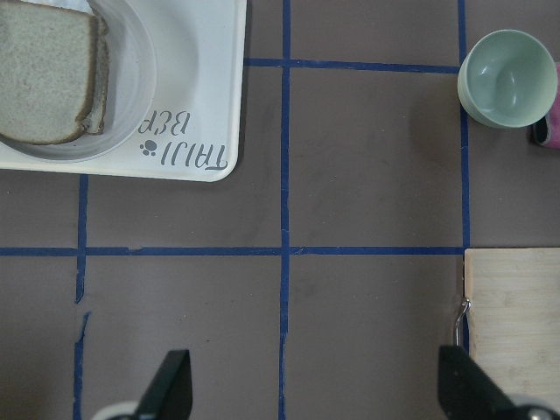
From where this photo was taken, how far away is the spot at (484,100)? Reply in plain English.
Maybe 527 mm.
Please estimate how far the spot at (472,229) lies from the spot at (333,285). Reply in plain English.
I get 195 mm.
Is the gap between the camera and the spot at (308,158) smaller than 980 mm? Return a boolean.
True
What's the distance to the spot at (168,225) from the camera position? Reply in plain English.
494 mm or so.
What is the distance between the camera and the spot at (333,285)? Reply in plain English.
About 510 mm.
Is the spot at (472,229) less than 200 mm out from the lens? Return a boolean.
False
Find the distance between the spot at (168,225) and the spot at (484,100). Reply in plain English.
They're about 433 mm apart.
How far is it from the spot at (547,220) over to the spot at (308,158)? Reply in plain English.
Close to 328 mm.
